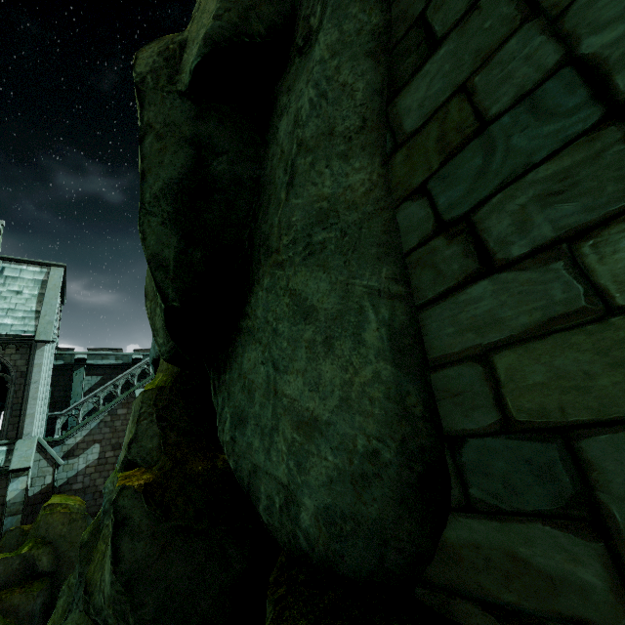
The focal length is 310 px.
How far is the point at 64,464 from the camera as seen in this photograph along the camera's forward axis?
657 inches

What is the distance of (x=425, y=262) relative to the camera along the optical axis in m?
2.26

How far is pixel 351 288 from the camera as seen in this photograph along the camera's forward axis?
2.63m

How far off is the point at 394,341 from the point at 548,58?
1869mm

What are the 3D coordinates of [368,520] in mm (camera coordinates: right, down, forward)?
(402, 1486, 2238)

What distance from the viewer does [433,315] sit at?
7.14ft

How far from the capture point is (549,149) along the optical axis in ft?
5.58

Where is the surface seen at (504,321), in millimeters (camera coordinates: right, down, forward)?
(1109, 54, 1807)

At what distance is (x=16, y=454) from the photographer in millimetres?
14727

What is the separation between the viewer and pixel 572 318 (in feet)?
5.11

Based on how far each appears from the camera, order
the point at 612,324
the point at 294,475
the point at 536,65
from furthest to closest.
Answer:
1. the point at 294,475
2. the point at 536,65
3. the point at 612,324

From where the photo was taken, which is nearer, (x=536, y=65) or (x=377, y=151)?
(x=536, y=65)

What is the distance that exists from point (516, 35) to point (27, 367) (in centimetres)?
2268

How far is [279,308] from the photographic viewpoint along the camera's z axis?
3217 mm

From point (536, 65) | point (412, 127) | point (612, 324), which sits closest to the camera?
point (612, 324)

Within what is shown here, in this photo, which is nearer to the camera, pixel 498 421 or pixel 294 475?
pixel 498 421

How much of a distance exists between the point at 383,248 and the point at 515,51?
1.40 meters

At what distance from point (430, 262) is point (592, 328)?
0.99 metres

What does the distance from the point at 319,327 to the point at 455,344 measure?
115cm

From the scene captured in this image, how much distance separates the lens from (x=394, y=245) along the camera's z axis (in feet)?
8.13

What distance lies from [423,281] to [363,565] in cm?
212

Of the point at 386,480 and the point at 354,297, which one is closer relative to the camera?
the point at 386,480

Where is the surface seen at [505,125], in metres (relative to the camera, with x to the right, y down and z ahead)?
(1.17, -1.13, 1.90)
